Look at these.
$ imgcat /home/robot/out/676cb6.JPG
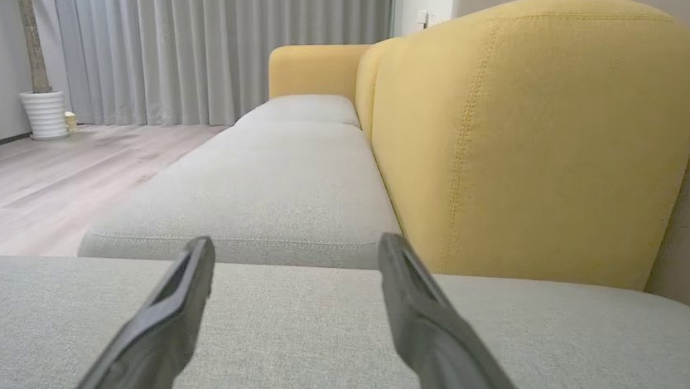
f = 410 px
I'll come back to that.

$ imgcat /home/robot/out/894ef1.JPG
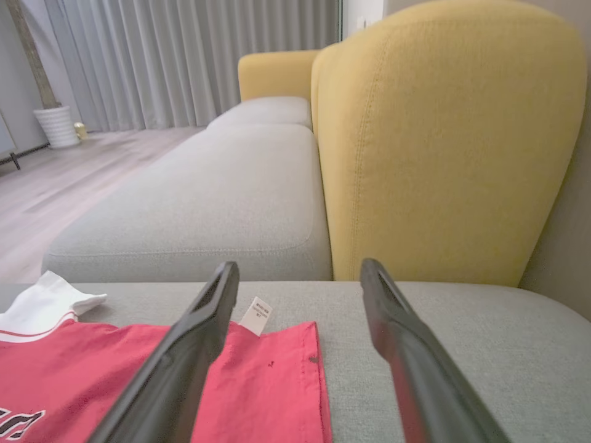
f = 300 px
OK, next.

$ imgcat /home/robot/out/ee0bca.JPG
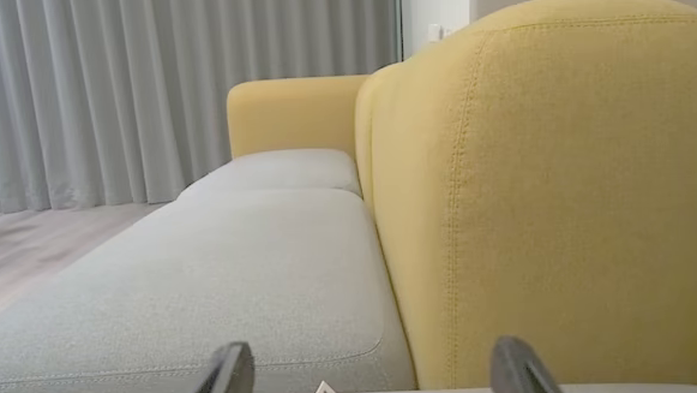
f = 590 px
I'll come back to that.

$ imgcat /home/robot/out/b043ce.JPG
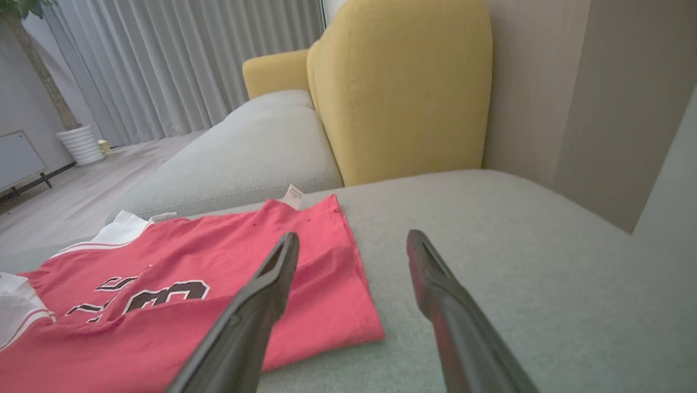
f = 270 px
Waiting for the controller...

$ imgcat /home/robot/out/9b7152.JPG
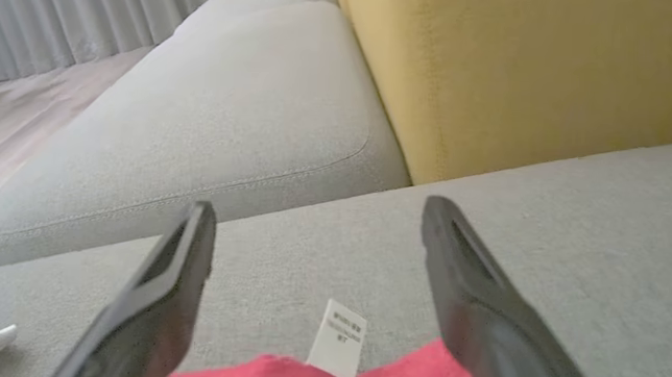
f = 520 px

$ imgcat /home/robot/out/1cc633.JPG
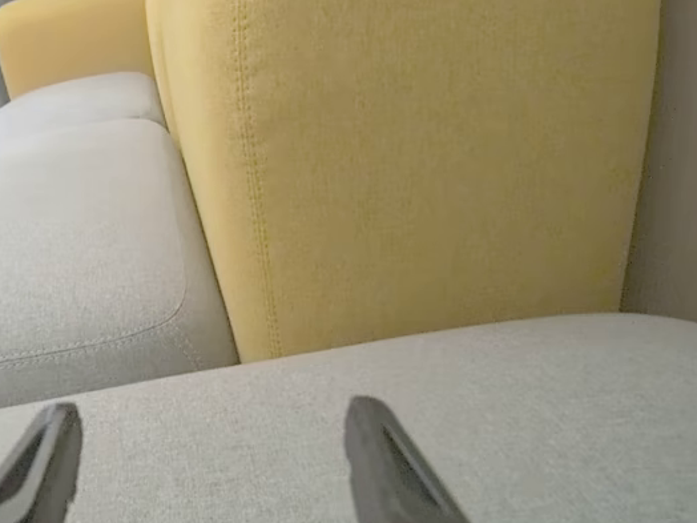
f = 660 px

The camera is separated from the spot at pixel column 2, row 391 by 48 cm.
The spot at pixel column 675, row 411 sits 32 cm from the camera.
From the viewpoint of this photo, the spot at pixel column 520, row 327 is 44 cm away.
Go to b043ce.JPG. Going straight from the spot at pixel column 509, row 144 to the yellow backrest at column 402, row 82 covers 24 cm.
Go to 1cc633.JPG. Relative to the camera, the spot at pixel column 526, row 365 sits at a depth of 37 cm.
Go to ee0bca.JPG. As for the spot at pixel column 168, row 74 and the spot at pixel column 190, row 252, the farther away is the spot at pixel column 168, row 74.
